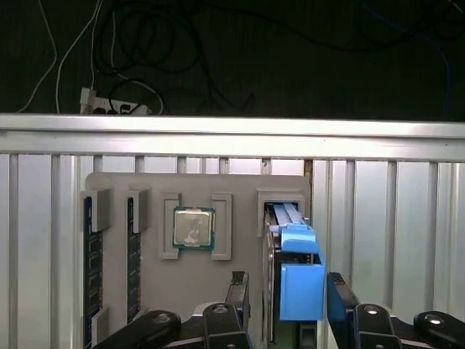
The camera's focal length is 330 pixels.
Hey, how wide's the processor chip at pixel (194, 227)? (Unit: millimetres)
Just about 35 millimetres.

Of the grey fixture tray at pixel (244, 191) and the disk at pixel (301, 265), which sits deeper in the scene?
Looks like the grey fixture tray.

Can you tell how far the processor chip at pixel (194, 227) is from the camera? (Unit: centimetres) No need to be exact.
Approximately 29 centimetres.

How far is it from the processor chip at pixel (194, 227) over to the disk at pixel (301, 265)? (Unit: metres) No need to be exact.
roughly 0.16 metres

